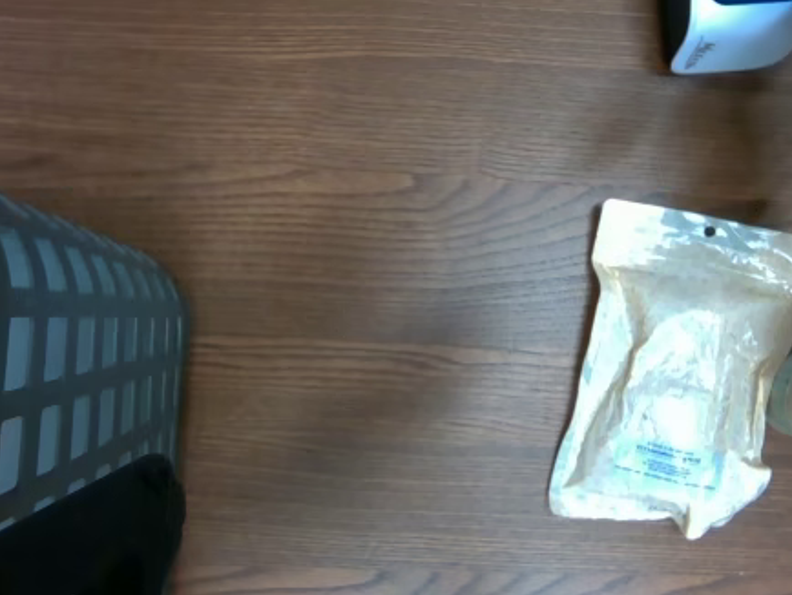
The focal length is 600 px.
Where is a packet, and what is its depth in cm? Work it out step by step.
Pixel: (707, 278)
Opposite edges: (659, 517), (714, 217)
Apparent size = sqrt((714 - 659)**2 + (517 - 217)**2) = 305 px
Actual size ~ 21.6 cm
Depth = focal length * actual size / apparent size = 600 * 21.6 / 305 = 42.5 cm
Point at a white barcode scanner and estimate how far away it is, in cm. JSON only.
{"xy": [739, 4], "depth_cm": 38.5}
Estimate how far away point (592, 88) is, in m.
0.443
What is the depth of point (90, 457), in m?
0.262
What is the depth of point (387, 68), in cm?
43.3
